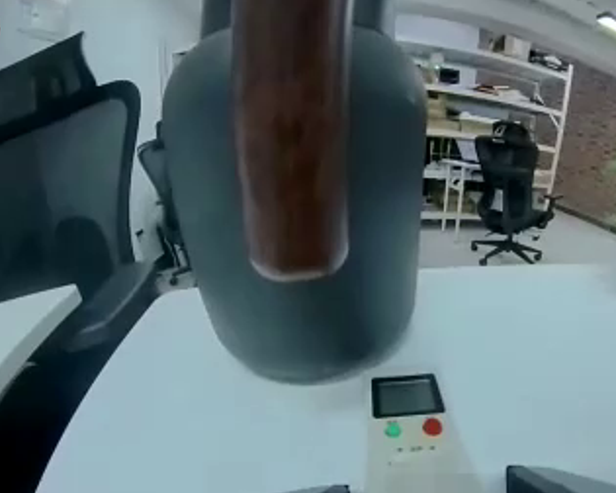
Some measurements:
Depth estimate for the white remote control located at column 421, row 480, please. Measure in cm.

8.9 cm

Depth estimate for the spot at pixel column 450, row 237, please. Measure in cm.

271.6 cm

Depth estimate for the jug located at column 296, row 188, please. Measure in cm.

7.2 cm

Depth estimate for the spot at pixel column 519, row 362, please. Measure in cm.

14.0 cm

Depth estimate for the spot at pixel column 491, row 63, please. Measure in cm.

259.1 cm

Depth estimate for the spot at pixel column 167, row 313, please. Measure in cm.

27.1 cm

